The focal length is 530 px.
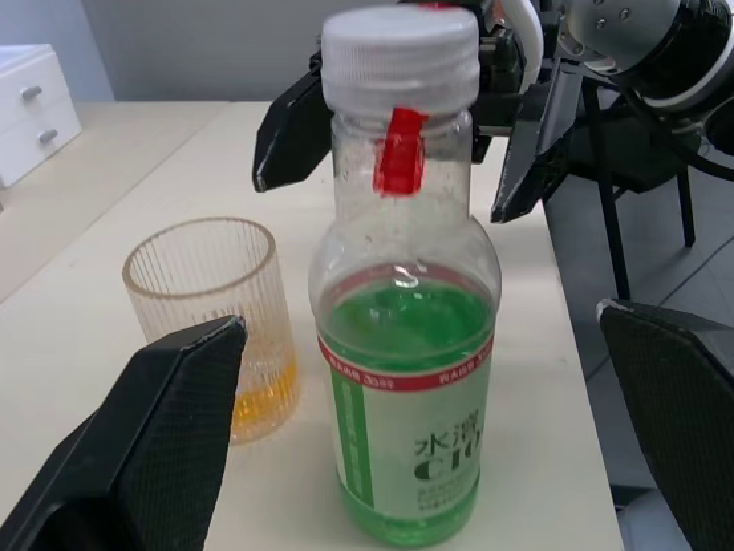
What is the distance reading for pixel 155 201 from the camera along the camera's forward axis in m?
0.495

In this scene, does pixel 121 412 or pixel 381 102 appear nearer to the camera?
pixel 121 412

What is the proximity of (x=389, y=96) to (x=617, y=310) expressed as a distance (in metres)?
0.070

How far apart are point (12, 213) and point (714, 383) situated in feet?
1.875

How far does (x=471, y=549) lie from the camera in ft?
0.711

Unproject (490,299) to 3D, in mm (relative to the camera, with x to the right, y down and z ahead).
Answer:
(39, 8, 168)

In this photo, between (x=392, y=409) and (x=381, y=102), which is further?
(x=392, y=409)

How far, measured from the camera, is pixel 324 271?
6.62 inches

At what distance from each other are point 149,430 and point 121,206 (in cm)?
48.1

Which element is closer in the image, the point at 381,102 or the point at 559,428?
the point at 381,102

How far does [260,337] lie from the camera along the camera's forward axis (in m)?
0.245

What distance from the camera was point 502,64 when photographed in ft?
0.613

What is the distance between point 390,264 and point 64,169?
0.539 metres

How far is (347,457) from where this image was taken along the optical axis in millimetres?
200

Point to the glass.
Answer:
(266,337)

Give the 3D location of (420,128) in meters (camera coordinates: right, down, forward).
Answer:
(0.013, -0.036, 0.130)

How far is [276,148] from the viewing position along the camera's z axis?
0.174 m

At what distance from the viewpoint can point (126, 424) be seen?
63 mm
